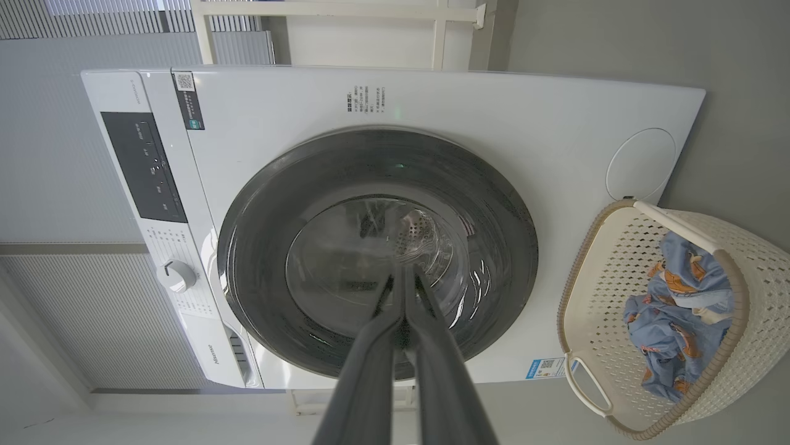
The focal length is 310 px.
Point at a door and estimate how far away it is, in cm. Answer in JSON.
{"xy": [259, 246], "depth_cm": 43.2}
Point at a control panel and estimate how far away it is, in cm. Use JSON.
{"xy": [145, 167], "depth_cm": 38.9}
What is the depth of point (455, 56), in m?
1.165
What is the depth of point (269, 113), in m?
0.365
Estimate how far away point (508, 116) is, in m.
0.383
